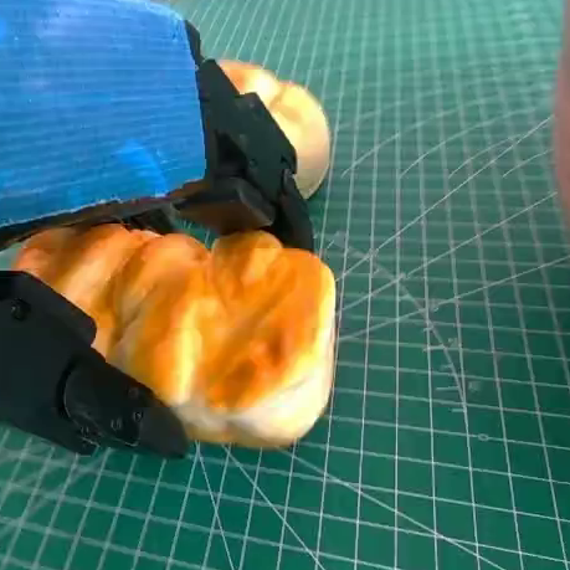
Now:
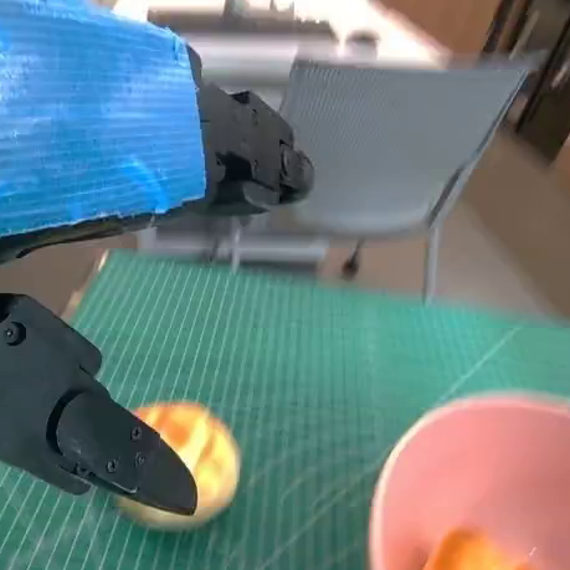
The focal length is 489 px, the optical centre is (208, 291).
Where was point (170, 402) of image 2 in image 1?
hidden
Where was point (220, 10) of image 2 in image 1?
out of view
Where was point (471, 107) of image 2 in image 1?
out of view
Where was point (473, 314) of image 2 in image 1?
out of view
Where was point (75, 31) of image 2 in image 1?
moved
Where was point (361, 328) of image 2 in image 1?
out of view
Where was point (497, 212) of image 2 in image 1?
out of view
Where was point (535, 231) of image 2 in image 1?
out of view
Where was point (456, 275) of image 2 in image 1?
out of view
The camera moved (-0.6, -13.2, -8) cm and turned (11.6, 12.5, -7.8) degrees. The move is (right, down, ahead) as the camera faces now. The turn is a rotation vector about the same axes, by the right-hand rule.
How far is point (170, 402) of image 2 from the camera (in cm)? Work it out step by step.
In image 1: hidden, so can't triangulate
Depth ~ 36.4 cm
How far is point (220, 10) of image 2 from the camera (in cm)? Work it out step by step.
In image 1: out of view, so can't triangulate
Depth ~ 98.7 cm
